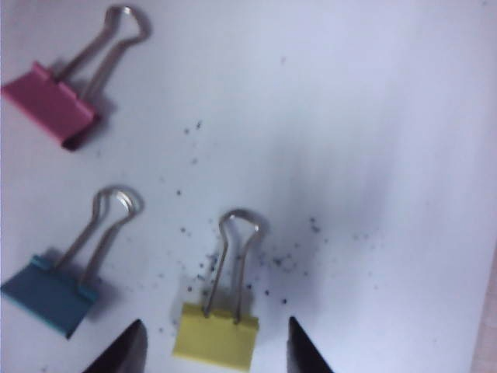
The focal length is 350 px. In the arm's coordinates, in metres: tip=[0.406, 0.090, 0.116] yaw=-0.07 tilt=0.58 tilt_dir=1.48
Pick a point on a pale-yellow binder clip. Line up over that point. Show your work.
Pale-yellow binder clip: pixel (215, 337)
Where the gripper would land: (227, 294)
Offset right in the picture ≈ -0.003 m
Offset up in the picture ≈ -0.011 m
Picture right, in the arm's axes = (cos(yaw), sin(yaw)) = (cos(-0.07), sin(-0.07)) = (0.998, -0.070)
Picture up, in the arm's axes = (-sin(yaw), cos(yaw)) = (0.070, 0.998)
Move = offset right × picture right + offset up × picture up = -0.003 × (0.998, -0.070) + (-0.011) × (0.070, 0.998) = (-0.004, -0.011) m
New position = tip + move = (0.406, 0.090) + (-0.004, -0.011) = (0.402, 0.079) m
Length of the move = √((-0.004)² + (-0.011)²) = 0.012 m
Lined up to begin with (within 0.02 m)? 0.012 < 0.02, so yes
